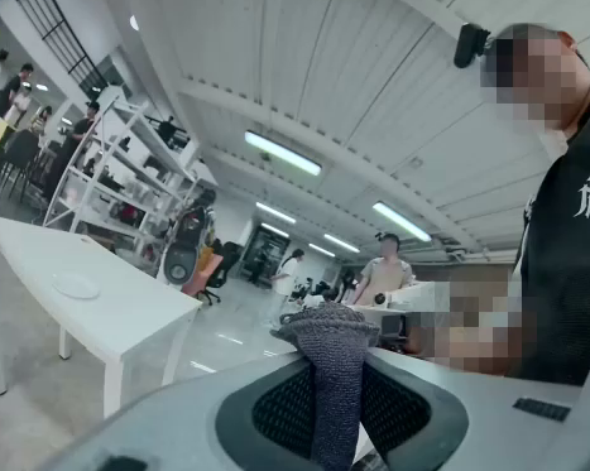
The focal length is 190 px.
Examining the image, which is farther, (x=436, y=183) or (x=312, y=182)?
(x=312, y=182)

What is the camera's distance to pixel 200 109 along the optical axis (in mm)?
3345

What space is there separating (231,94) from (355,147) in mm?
2067

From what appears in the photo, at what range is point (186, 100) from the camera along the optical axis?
2996mm

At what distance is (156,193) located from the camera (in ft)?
9.462

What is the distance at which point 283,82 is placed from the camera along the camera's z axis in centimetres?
210.1

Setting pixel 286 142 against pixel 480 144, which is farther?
pixel 286 142

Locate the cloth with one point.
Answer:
(331,397)

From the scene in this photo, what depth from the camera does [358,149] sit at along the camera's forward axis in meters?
2.611

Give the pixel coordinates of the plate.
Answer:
(76,286)

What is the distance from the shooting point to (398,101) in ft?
5.266

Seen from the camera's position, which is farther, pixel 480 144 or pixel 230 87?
pixel 230 87

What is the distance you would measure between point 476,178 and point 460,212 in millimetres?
918

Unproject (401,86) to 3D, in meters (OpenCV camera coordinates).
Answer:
(0.954, -1.495, 1.439)

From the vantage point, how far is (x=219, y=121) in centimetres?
354.7

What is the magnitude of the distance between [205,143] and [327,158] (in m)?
3.088

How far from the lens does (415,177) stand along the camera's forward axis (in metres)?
2.478

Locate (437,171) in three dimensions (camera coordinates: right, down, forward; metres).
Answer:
(1.891, -0.933, 2.104)

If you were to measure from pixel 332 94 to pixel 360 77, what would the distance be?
0.423m
